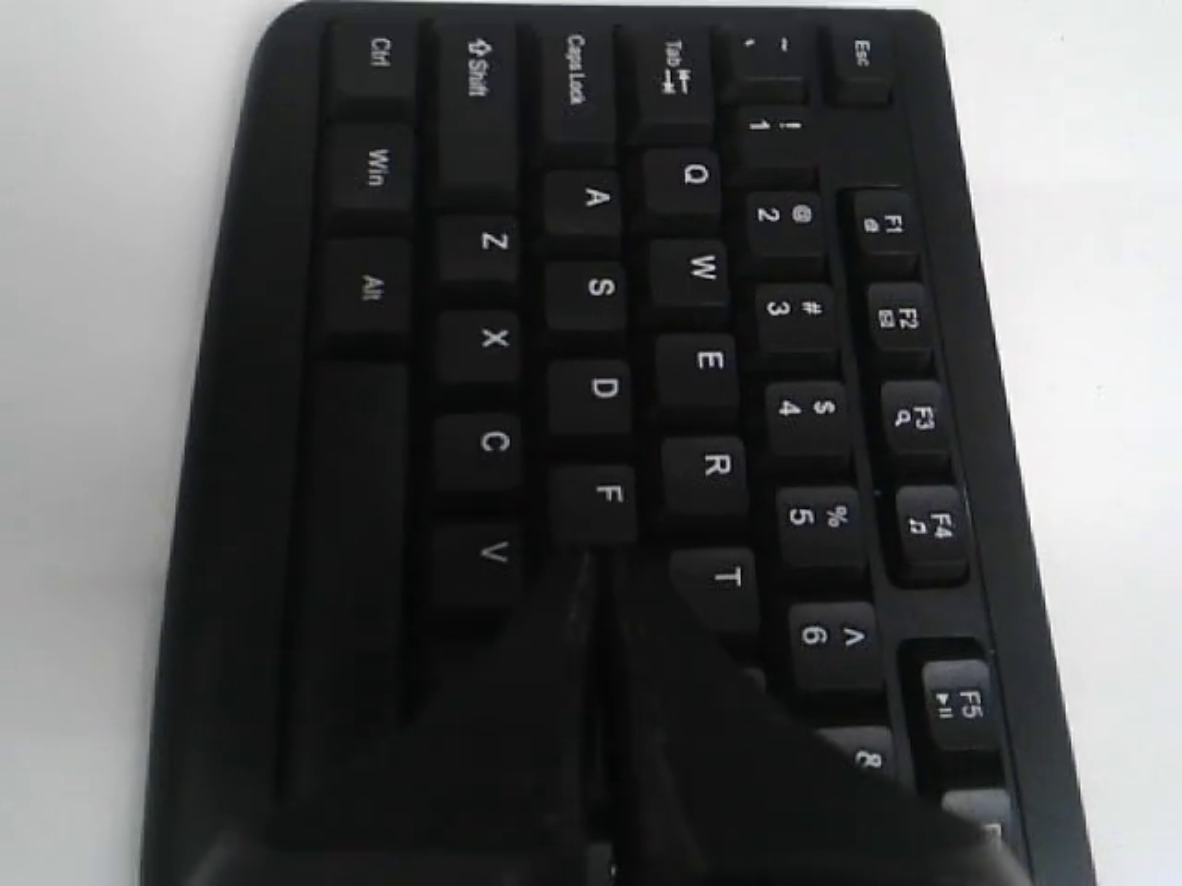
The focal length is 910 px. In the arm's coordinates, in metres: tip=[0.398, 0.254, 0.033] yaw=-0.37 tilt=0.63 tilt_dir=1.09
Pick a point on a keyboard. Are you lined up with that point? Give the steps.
Keyboard: pixel (577, 277)
Going straight down, the gripper lands at: (584, 659)
Error right in the picture ≈ -0.002 m
Error up in the picture ≈ 0.066 m
Picture right, in the arm's axes = (cos(yaw), sin(yaw)) = (cos(-0.37), sin(-0.37)) = (0.932, -0.362)
Picture up, in the arm's axes = (-sin(yaw), cos(yaw)) = (0.362, 0.932)
Move = error right × picture right + error up × picture up = -0.002 × (0.932, -0.362) + 0.066 × (0.362, 0.932) = (0.022, 0.062) m
Target = tip + move = (0.398, 0.254) + (0.022, 0.062) = (0.420, 0.316) m
Distance to move = √(0.022² + 0.062²) = 0.066 m
Lined up (within 0.02 m)? 0.066 ≥ 0.02, so no
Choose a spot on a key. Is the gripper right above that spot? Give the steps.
Key: pixel (477, 83)
Going straight down, the gripper lands at: (584, 659)
Error right in the picture ≈ -0.022 m
Error up in the picture ≈ 0.105 m
Picture right, in the arm's axes = (cos(yaw), sin(yaw)) = (cos(-0.37), sin(-0.37)) = (0.932, -0.362)
Picture up, in the arm's axes = (-sin(yaw), cos(yaw)) = (0.362, 0.932)
Move = error right × picture right + error up × picture up = -0.022 × (0.932, -0.362) + 0.105 × (0.362, 0.932) = (0.018, 0.106) m
Target = tip + move = (0.398, 0.254) + (0.018, 0.106) = (0.416, 0.360) m
Distance to move = √(0.018² + 0.106²) = 0.108 m
Lined up (within 0.02 m)? 0.108 ≥ 0.02, so no
